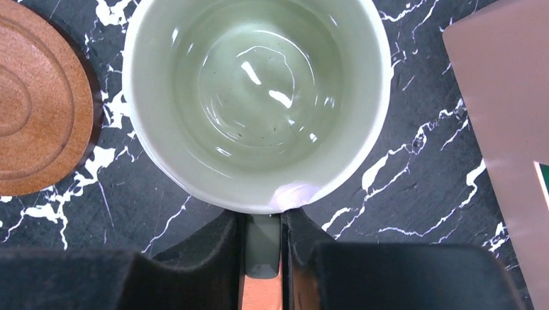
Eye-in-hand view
From this vantage point, how far off is pixel (225,38)? Measure in cm. Return JSON. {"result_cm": 13.9}
Now find how far pixel (71,247) is from pixel (286,7). Measure in cm. Return JSON. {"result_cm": 20.0}
I'd like the distance from the camera to pixel (333,7). Measure in cm. Return JSON. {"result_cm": 11.2}
What's the distance from my viewpoint to pixel (71,247)? Measure in cm. Return JSON. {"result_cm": 20.3}
Give me the depth of pixel (42,187). Measure in cm. Return JSON. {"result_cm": 18.0}
Which is more close to camera, pixel (494,126) or pixel (286,7)? Return JSON. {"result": "pixel (286,7)"}
At what distance from the camera does pixel (499,46) appear? Measure in cm. Return JSON. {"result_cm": 14.8}
